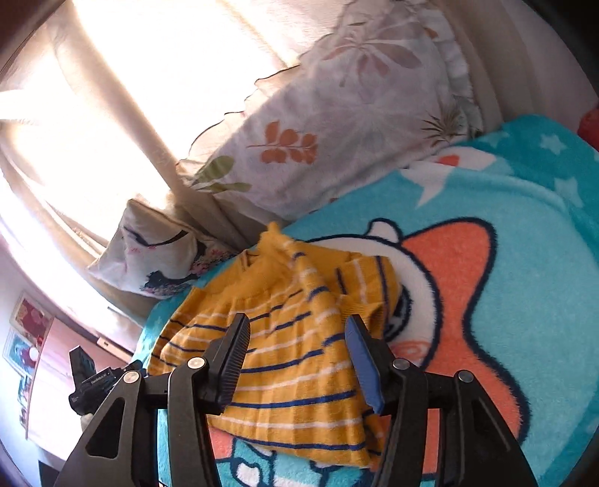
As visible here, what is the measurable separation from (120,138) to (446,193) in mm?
552

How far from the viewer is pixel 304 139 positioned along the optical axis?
10.89 inches

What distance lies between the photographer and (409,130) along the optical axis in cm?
25.5

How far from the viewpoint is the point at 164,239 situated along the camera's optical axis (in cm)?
40.1

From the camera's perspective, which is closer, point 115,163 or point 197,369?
point 197,369

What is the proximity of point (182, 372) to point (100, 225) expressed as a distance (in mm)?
672

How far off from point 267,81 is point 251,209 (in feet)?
0.74

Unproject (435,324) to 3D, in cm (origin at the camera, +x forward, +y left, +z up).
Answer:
(16.8, -12.2, -5.9)

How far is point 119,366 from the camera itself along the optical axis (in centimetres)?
127.7

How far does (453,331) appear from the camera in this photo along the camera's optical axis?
0.15m

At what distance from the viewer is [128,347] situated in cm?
101.9

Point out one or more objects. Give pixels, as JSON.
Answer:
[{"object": "sweater", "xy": [292, 360]}, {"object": "blanket", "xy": [524, 244]}]

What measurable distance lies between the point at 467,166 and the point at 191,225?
523mm

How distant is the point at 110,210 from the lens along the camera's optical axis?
458 millimetres

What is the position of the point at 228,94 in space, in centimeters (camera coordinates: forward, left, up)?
(28.0, 10.4, 25.1)

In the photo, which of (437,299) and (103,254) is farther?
(103,254)

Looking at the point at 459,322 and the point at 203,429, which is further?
the point at 459,322

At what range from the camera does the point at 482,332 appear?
134 mm
